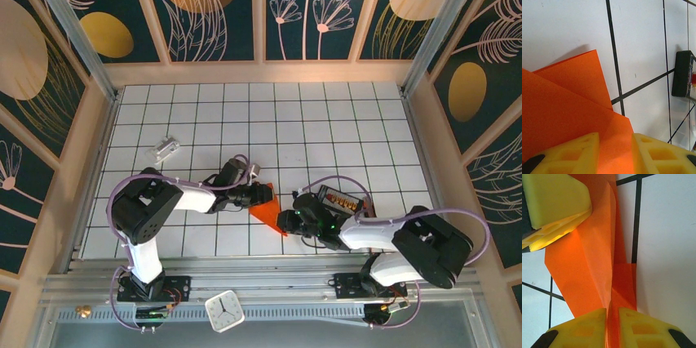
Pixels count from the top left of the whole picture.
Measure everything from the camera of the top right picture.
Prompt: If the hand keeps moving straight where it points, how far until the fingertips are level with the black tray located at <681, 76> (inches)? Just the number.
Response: 4.8

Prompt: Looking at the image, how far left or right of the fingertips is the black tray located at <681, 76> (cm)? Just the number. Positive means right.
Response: 9.6

